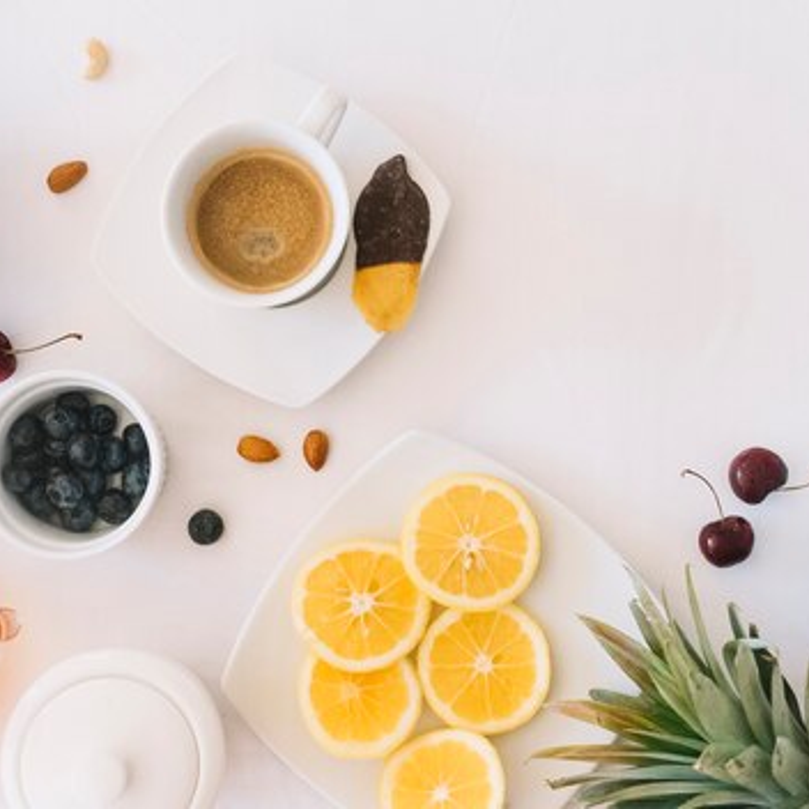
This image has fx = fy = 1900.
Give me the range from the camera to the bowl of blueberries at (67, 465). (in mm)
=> 920
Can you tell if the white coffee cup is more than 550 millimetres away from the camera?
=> yes
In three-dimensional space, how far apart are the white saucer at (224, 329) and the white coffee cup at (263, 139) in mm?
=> 97
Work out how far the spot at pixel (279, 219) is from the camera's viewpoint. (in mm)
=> 930
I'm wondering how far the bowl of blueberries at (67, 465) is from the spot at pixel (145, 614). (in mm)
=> 86
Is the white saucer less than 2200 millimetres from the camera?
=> yes
